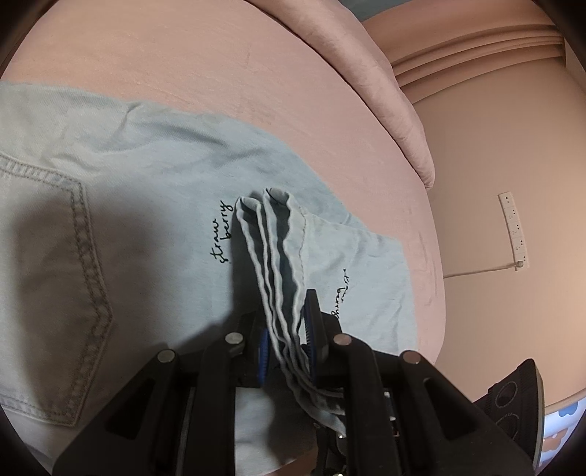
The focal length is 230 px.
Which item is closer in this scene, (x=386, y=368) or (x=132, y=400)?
(x=132, y=400)

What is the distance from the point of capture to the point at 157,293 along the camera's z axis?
7.9cm

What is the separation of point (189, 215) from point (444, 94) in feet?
5.38

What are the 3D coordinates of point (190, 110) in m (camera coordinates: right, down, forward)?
(-0.059, -0.075, 0.106)

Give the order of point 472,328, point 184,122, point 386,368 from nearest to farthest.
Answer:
point 386,368
point 184,122
point 472,328

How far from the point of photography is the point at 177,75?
101 mm

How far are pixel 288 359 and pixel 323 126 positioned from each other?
230mm

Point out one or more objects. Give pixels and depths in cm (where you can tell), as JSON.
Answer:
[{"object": "back pocket", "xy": [55, 293]}, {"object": "pale blue pants", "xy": [154, 190], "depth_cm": 8.1}, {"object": "pink bed", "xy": [183, 55]}]

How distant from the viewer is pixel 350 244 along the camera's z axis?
16.2 centimetres

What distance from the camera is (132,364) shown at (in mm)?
63

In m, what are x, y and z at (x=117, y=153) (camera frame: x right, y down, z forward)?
(-0.073, -0.036, 0.068)

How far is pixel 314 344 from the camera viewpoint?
7.6 cm

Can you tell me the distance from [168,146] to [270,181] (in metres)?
0.06

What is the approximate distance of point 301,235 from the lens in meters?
0.12

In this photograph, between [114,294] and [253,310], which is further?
[253,310]

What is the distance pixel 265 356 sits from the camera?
0.240 ft

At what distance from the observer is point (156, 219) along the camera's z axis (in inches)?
3.18
